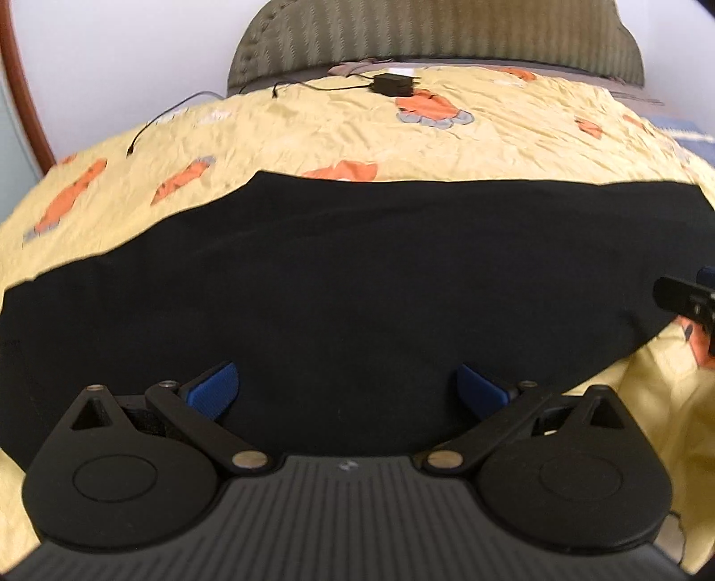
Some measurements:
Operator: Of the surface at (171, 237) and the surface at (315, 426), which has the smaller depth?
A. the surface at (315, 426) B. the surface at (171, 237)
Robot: A. the surface at (315, 426)
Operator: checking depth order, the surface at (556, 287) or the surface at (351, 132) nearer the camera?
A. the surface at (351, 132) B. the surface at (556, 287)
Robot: B. the surface at (556, 287)
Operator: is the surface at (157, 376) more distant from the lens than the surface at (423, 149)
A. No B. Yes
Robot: A. No
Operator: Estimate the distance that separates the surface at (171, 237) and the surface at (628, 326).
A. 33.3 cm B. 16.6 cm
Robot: A. 33.3 cm
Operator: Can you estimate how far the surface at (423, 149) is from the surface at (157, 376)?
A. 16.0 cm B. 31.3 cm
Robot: B. 31.3 cm
